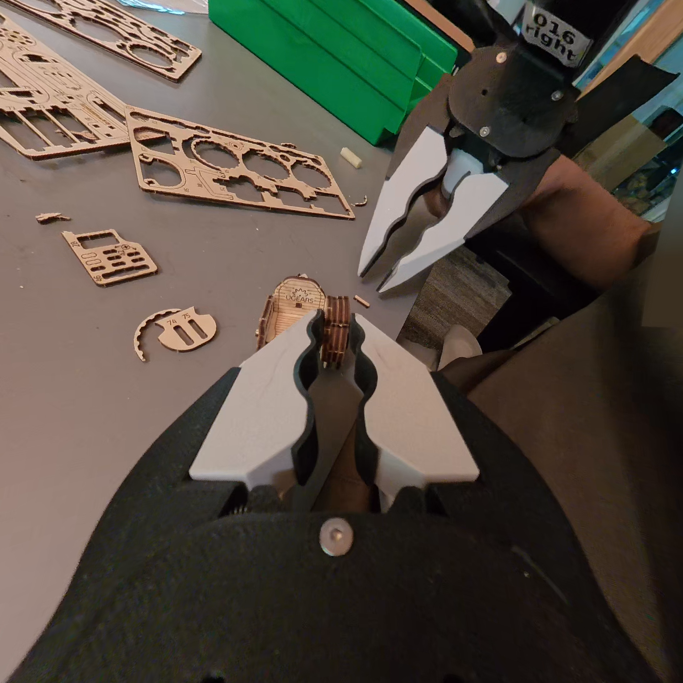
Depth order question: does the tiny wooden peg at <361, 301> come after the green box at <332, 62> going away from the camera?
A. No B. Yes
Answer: A
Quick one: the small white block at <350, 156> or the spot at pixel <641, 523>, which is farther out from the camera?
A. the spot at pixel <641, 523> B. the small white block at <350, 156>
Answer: B
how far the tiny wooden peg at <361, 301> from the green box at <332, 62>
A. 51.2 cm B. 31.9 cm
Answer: B
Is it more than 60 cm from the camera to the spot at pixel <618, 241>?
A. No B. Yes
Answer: A
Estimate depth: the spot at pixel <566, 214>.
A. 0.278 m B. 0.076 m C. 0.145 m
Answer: A
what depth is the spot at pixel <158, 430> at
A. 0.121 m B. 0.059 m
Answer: A
